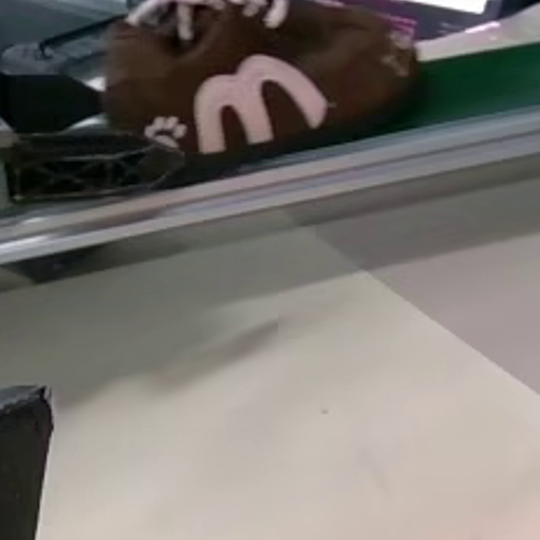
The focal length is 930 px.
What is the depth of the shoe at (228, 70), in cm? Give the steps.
Physical size ~ 14.4 cm
Endpoints: (107, 54), (411, 94)
Size in pixels = sqrt((411 - 107)**2 + (94 - 54)**2) = 307 px
Depth = focal length * physical size / size in pixels = 930 * 14.4 / 307 = 43.6 cm
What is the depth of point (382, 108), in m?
0.437
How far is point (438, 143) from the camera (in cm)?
42.5
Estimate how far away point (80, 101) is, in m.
0.400
